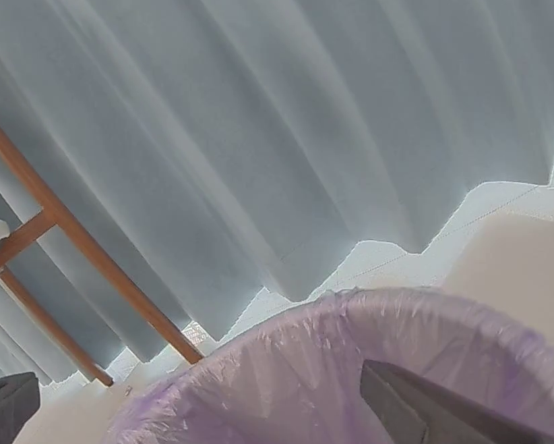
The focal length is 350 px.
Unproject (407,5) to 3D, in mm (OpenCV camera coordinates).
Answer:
(185, -281, 415)

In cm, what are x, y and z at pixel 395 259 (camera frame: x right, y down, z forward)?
(19.0, 5.9, 55.7)

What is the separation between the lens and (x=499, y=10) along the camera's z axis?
0.339 meters

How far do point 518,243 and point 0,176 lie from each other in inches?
32.48

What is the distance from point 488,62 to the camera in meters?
0.401

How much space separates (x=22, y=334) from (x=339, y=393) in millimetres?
910

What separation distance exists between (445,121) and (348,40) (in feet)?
0.656

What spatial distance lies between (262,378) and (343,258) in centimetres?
41.6

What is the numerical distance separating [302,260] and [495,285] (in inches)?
10.79

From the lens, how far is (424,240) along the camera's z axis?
499 mm

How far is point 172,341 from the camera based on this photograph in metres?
0.514

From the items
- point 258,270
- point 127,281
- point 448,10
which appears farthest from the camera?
point 258,270

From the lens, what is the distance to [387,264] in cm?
56.1

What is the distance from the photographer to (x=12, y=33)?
40.8cm

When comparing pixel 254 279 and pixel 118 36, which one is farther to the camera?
pixel 254 279

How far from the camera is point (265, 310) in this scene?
0.640 meters

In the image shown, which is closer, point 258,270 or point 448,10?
point 448,10

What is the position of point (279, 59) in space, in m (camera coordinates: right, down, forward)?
(0.009, -0.216, 0.442)

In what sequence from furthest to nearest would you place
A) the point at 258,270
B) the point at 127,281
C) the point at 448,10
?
1. the point at 258,270
2. the point at 127,281
3. the point at 448,10

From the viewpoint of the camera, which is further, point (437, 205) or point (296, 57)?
point (437, 205)

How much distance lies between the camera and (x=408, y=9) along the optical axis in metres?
0.418

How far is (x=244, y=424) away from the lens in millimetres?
194

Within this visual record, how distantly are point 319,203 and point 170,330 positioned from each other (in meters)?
0.308
